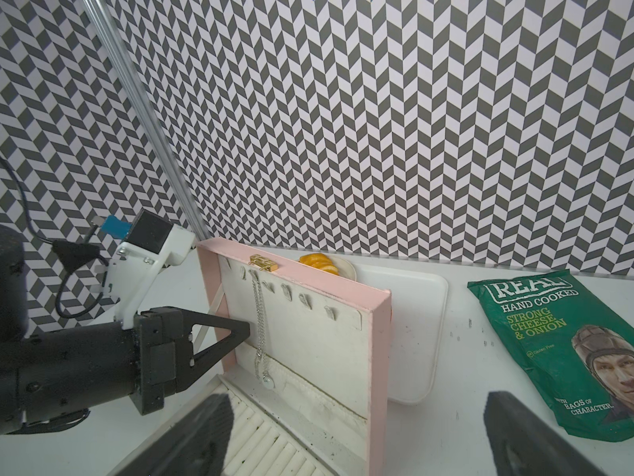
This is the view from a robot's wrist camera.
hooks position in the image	(x=286, y=292)
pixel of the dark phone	dark phone not found
